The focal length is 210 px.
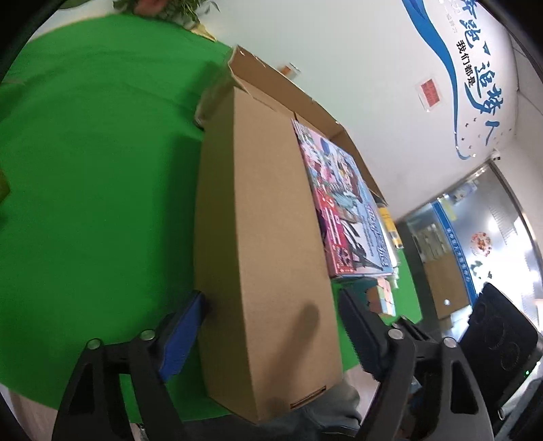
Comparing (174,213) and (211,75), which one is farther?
(211,75)

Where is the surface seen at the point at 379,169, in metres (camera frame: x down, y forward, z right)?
(-0.621, 1.719, 1.018)

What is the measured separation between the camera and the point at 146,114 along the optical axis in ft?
0.59

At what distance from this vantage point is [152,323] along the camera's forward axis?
0.352ft

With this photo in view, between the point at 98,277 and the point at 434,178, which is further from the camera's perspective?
the point at 434,178

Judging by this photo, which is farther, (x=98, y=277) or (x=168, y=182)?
(x=168, y=182)

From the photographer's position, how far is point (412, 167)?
1.71 meters

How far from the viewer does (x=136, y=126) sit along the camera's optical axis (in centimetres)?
16.3

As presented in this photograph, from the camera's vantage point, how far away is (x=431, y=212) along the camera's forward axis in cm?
225.5

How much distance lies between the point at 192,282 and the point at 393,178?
2.24m

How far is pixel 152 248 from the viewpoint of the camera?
132 mm

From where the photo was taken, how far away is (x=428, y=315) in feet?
6.47

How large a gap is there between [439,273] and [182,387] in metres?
2.93

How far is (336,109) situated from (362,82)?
0.885 feet

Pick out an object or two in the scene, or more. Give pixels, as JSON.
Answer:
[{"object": "small red notice", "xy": [430, 91]}]

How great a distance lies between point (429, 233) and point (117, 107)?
3097 mm

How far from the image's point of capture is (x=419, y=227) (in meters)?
2.38

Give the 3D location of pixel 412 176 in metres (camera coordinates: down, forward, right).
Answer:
(-0.637, 1.836, 1.525)
